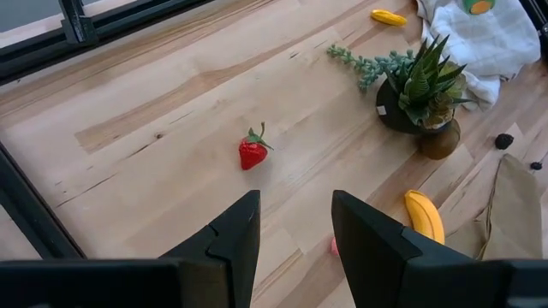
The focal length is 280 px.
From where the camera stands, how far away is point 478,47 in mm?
458

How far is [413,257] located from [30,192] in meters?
0.30

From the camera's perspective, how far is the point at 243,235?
71mm

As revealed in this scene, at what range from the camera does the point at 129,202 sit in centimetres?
27.3

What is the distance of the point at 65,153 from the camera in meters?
0.26

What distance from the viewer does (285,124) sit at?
0.35 m

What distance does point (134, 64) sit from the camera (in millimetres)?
297

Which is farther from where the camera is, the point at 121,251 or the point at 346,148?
the point at 346,148

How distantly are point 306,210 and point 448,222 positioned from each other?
235 mm

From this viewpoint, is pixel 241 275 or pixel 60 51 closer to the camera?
pixel 241 275

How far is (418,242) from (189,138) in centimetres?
27.4

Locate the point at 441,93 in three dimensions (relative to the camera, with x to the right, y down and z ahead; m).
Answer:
(0.184, -0.070, 0.305)

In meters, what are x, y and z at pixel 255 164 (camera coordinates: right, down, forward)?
(-0.023, 0.009, 0.316)

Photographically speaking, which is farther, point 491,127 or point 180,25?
point 491,127

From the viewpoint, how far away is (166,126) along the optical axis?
29.7cm

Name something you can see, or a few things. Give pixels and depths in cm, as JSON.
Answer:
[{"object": "strawberry", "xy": [252, 152], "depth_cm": 30.3}]

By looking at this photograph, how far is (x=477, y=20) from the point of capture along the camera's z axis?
0.47 m

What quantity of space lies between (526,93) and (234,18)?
575 millimetres
